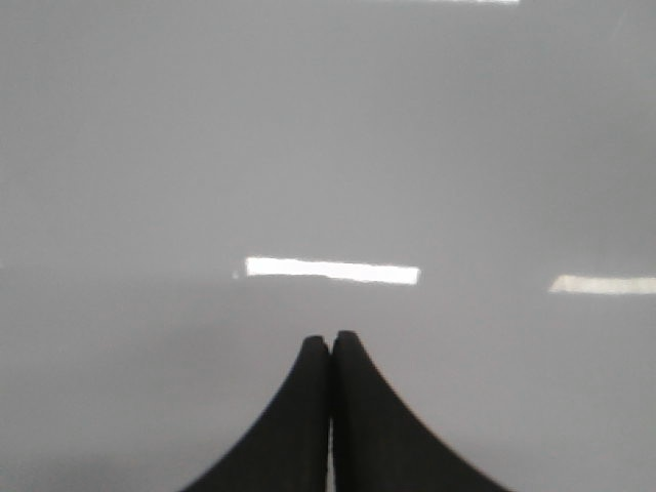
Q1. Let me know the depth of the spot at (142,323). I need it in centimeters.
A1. It's roughly 18.9 cm from the lens.

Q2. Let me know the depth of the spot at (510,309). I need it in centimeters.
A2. It's roughly 20.0 cm from the lens.

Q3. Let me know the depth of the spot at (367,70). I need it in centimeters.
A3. It's roughly 20.5 cm from the lens.

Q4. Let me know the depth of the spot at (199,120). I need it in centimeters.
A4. It's roughly 19.8 cm from the lens.

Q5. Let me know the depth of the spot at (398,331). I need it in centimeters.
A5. It's roughly 19.6 cm from the lens.

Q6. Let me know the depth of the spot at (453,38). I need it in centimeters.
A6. It's roughly 20.8 cm from the lens.

